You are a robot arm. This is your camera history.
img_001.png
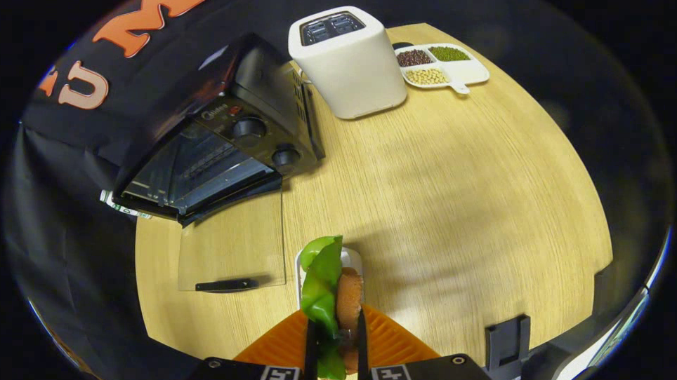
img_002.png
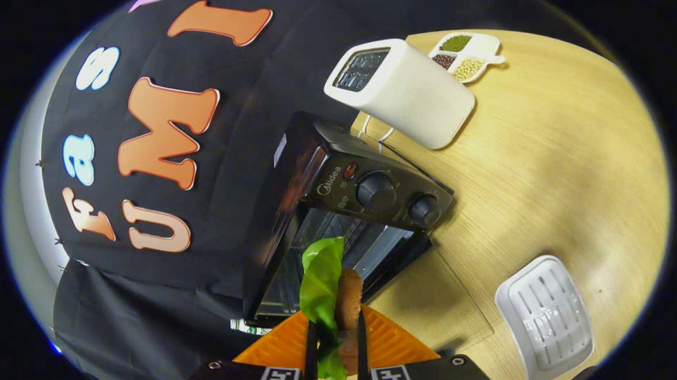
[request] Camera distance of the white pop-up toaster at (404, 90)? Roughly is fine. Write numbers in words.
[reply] Two hundred thirty-one millimetres.
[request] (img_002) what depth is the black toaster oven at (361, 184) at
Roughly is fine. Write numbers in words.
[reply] Two hundred three millimetres.
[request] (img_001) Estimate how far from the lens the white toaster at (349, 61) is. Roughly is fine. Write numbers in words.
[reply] Two hundred thirty-one millimetres.
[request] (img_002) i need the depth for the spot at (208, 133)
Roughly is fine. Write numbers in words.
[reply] Five hundred forty-seven millimetres.
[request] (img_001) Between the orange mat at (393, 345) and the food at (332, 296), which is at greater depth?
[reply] The food.
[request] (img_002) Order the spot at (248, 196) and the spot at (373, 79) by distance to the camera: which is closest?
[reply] The spot at (373, 79).
